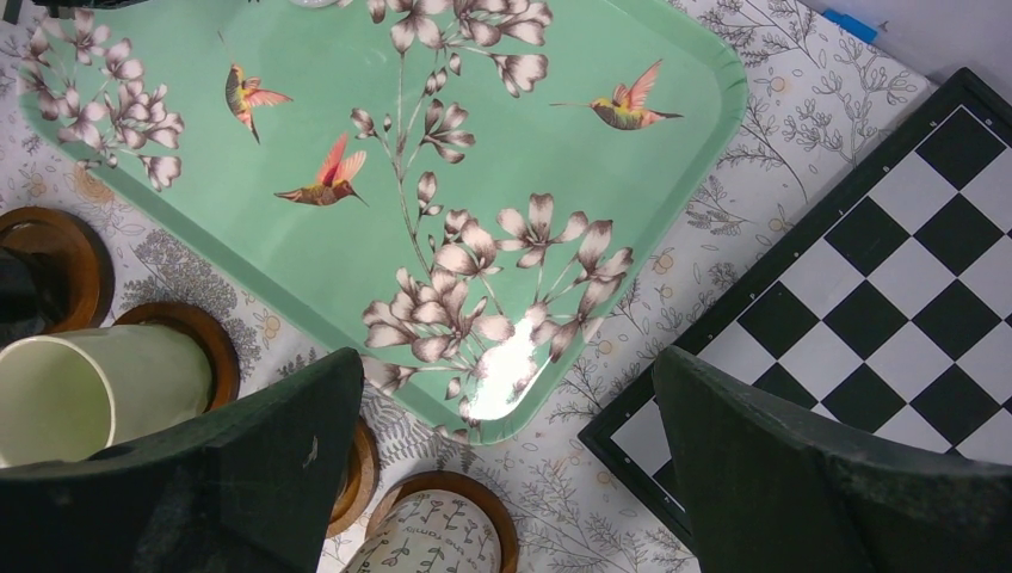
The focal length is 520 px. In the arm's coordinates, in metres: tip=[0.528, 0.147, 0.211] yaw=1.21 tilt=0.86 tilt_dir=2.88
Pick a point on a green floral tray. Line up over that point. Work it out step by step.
Green floral tray: at (433, 209)
Spot straight below the gripper: (546, 312)
Error right in the picture ≈ -0.077 m
Error up in the picture ≈ 0.070 m
Picture right, in the arm's axes = (cos(yaw), sin(yaw)) = (cos(1.21), sin(1.21)) = (0.353, 0.936)
Picture up, in the arm's axes = (-sin(yaw), cos(yaw)) = (-0.936, 0.353)
Move = error right × picture right + error up × picture up = -0.077 × (0.353, 0.936) + 0.070 × (-0.936, 0.353) = (-0.093, -0.047) m
Goal = tip + move = (0.528, 0.147) + (-0.093, -0.047) = (0.435, 0.100) m
Distance to move = √((-0.093)² + (-0.047)²) = 0.104 m
Already lined up (within 0.02 m)? 0.104 ≥ 0.02, so no
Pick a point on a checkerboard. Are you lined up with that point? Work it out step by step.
Checkerboard: at (858, 325)
Spot straight below the gripper: (546, 312)
Error right in the picture ≈ 0.190 m
Error up in the picture ≈ -0.007 m
Picture right, in the arm's axes = (cos(yaw), sin(yaw)) = (cos(1.21), sin(1.21)) = (0.353, 0.936)
Picture up, in the arm's axes = (-sin(yaw), cos(yaw)) = (-0.936, 0.353)
Move = error right × picture right + error up × picture up = 0.190 × (0.353, 0.936) + (-0.007) × (-0.936, 0.353) = (0.074, 0.175) m
Goal = tip + move = (0.528, 0.147) + (0.074, 0.175) = (0.602, 0.322) m
Distance to move = √(0.074² + 0.175²) = 0.190 m
Lined up (within 0.02 m)? 0.190 ≥ 0.02, so no
